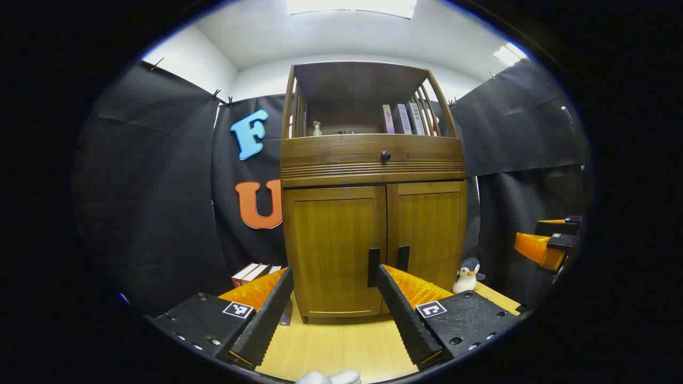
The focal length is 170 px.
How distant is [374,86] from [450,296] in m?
0.827

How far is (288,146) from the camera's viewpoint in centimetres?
41.6

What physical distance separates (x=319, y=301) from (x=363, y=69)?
3.168 feet

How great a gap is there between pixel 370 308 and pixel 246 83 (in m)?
1.920

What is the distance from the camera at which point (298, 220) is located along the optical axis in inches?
16.55

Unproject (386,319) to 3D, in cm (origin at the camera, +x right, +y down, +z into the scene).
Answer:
(18.6, 55.3, 47.9)

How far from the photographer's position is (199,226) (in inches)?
24.84

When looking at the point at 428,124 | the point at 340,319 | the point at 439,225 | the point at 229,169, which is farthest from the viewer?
the point at 229,169

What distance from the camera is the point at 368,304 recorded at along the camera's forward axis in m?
0.439

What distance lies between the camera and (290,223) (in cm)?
42.0

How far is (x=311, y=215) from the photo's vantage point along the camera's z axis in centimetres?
42.0

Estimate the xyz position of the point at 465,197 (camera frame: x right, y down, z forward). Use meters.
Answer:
(0.379, 0.006, 0.408)

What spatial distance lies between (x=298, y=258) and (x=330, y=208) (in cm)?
18.3

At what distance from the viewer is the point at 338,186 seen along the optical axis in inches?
16.45

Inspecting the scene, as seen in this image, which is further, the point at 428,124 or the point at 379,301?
the point at 428,124

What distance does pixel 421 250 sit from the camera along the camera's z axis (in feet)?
1.370

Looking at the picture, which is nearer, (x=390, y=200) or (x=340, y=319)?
(x=390, y=200)

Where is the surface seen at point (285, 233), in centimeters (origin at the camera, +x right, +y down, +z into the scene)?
(-13.8, 11.5, 42.1)

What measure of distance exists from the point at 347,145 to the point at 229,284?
3.358 feet

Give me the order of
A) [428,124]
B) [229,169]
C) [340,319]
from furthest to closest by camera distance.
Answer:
[229,169]
[428,124]
[340,319]

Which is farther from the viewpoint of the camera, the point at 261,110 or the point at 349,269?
the point at 261,110

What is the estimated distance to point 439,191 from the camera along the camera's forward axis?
0.412 m

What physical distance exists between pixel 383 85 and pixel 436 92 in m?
0.244
